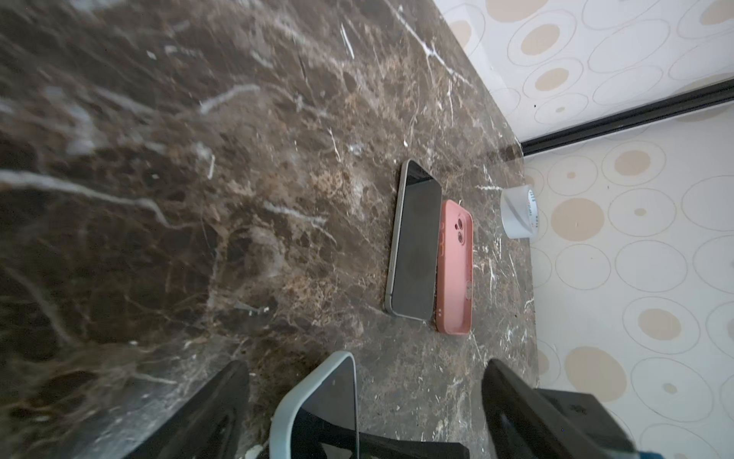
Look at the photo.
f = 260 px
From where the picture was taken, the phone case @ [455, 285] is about 32.2 cm away.
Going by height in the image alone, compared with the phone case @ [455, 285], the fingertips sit lower.
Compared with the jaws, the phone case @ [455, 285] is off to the right.
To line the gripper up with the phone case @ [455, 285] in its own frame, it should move 11.4 cm to the right and 11.6 cm down.
